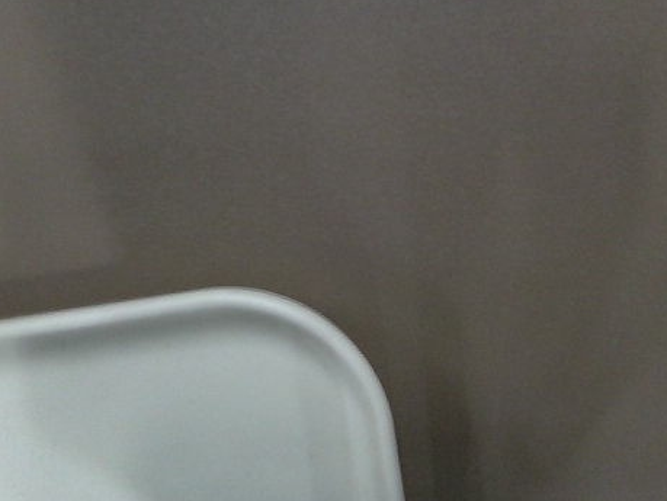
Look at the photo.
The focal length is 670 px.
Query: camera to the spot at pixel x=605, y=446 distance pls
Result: 6 inches.
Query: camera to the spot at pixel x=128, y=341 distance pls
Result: 6 inches.
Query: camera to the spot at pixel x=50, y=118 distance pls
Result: 6 inches.
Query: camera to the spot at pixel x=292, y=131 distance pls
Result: 6 inches.
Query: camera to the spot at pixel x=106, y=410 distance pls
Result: 6 inches.
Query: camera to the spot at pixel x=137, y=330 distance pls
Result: 6 inches.
